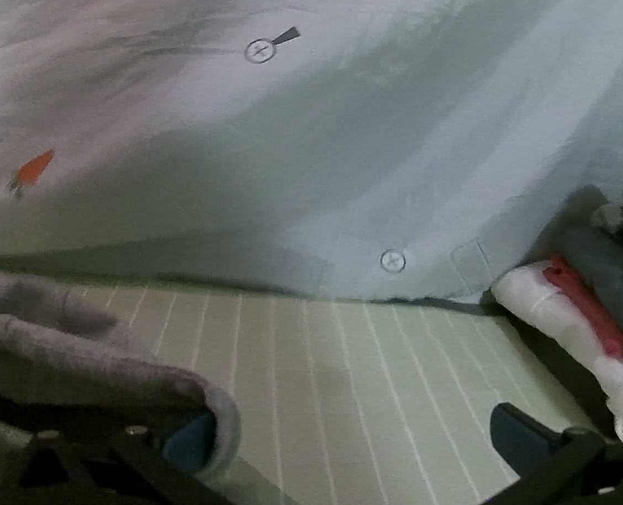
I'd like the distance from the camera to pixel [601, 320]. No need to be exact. 0.33 metres
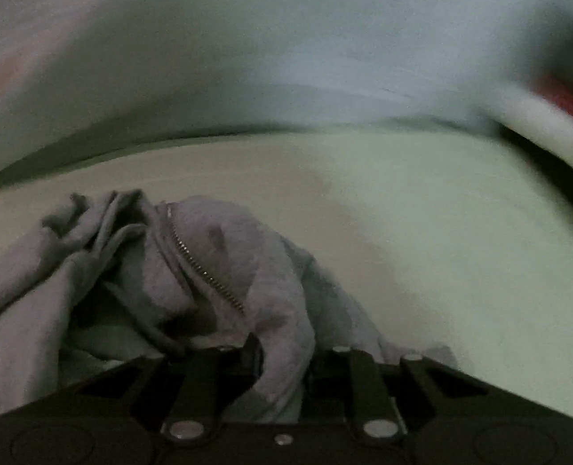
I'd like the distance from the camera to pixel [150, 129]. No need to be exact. 0.33 metres
